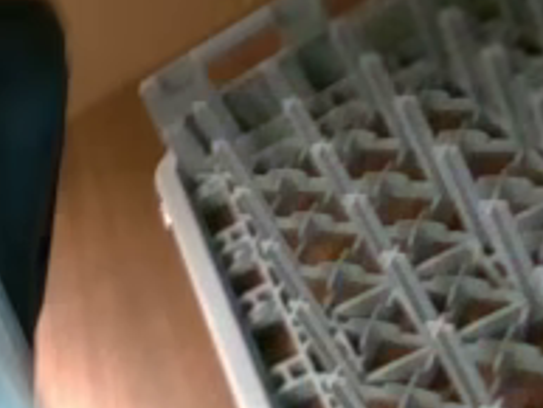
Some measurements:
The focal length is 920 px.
**Which object has the greater depth, the surface at (448, 234) or the surface at (296, 37)?**
surface at (296, 37)

**Which object has the greater depth, the surface at (302, 71) or the surface at (308, 355)?**
surface at (302, 71)

**Compute the norm of the vector from the surface at (215, 327) to the surface at (296, 37). Report lengths in centimeters. Just the number.**
24

**What's the range from the camera to the surface at (198, 254)? Report lengths in centimeters. Just the number.**
65

